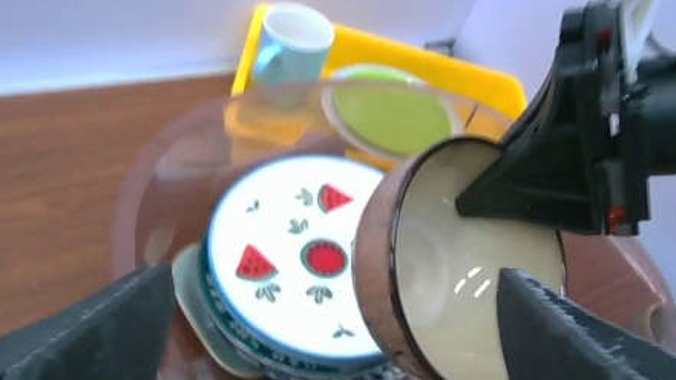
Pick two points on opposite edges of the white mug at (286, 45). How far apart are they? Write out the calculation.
True span ≈ 7.7 cm
Endpoints: (259, 40), (328, 54)
Apparent span = √((328 − 259)² + (54 − 40)²) = 70 px
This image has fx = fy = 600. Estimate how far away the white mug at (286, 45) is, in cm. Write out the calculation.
Distance from the camera = focal length × true span / apparent span = 600 × 7.7 / 70 = 66.0 cm
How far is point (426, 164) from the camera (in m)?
0.305
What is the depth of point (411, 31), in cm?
92.7
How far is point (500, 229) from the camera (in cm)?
33.7
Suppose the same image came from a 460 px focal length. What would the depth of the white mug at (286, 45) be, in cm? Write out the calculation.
Distance from the camera = focal length × true span / apparent span = 460 × 7.7 / 70 = 50.6 cm
